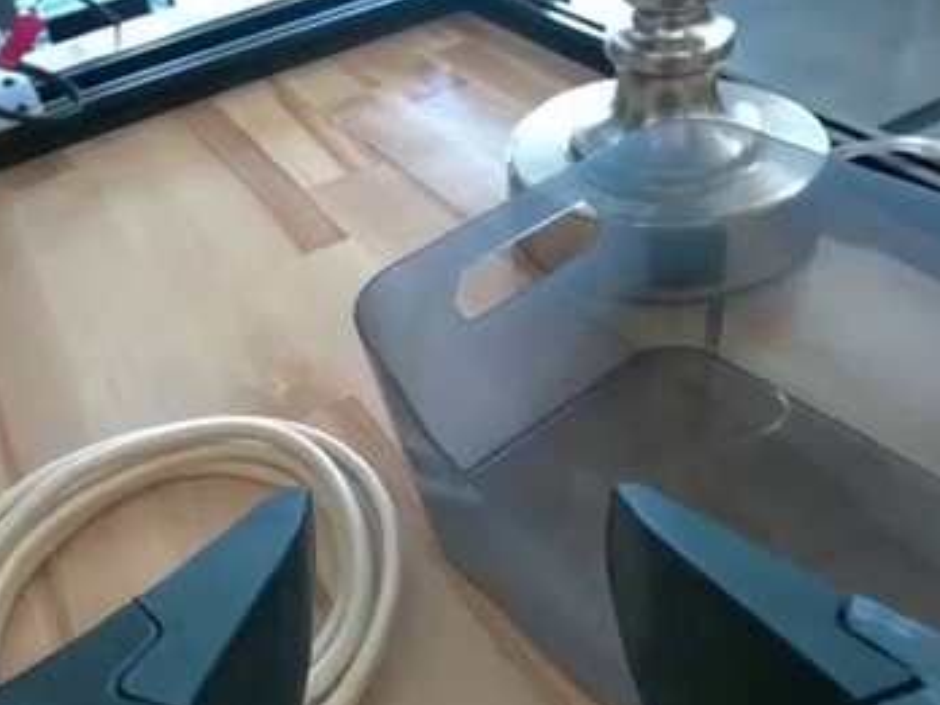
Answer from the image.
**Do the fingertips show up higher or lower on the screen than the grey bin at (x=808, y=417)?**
lower

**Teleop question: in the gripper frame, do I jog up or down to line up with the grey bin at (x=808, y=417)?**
down

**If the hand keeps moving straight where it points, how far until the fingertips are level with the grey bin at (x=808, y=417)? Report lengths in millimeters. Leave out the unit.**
168

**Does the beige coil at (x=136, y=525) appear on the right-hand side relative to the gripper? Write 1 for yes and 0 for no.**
0

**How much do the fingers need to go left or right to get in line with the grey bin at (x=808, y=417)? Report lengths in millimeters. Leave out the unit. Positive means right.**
+123

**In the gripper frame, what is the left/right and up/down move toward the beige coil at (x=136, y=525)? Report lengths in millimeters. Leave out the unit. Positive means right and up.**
-98, -90

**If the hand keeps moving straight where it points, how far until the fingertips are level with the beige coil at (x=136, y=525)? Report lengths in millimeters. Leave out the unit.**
162

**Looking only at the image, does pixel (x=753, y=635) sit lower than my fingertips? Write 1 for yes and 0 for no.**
1

